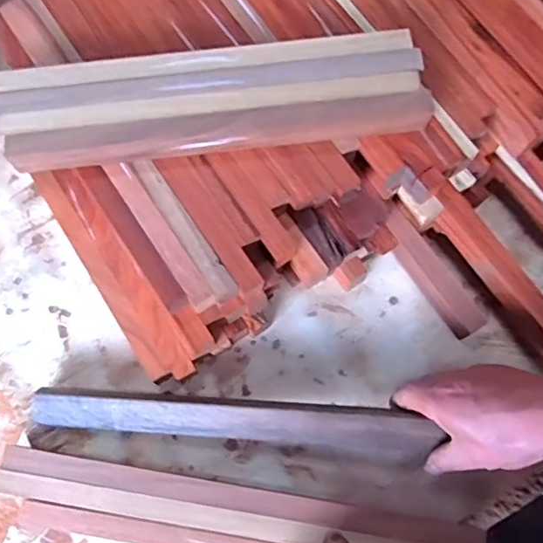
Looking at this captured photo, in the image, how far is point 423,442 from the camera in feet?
1.531

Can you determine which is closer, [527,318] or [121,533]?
[121,533]

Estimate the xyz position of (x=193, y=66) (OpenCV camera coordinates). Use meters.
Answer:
(-0.068, -0.172, 0.491)

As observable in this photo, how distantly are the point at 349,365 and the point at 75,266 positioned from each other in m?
0.291

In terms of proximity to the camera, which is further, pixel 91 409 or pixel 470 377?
pixel 91 409

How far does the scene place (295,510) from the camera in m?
0.468

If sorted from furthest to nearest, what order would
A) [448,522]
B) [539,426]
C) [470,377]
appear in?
[448,522], [470,377], [539,426]

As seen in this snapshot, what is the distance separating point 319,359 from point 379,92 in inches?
9.47

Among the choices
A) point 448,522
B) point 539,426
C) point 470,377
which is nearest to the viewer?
point 539,426

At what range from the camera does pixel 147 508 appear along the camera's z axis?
1.514 feet

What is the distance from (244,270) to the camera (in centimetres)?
46.9

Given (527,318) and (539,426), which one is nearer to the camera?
(539,426)

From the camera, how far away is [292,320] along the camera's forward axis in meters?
0.546

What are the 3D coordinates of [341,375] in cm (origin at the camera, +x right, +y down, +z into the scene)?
(6.7, 10.1, 53.0)

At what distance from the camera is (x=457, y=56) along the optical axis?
1.757 ft

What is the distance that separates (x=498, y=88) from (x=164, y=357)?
0.384 metres

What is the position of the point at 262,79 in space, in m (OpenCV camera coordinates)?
(-0.009, -0.160, 0.489)

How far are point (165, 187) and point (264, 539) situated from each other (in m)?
0.316

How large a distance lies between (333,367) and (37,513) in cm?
29.6

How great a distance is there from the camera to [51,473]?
46.6 centimetres

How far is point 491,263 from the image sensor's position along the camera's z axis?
0.511 metres

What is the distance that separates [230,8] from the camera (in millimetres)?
548

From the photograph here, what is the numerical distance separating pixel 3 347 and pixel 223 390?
222 millimetres
